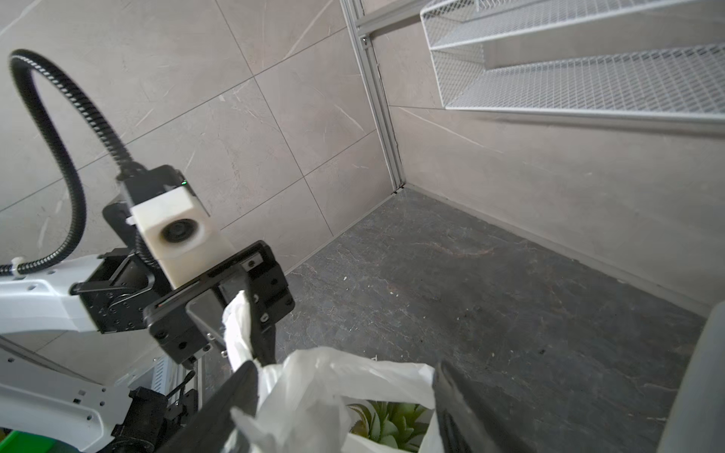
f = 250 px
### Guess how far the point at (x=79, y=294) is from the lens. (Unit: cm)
23.1 cm

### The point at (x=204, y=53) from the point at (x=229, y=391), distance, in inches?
25.2 in

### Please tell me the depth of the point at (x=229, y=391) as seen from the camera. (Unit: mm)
77 mm

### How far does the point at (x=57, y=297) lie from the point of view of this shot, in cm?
23.1 cm

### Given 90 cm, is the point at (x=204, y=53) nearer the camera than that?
yep

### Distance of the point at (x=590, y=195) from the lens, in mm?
398 mm

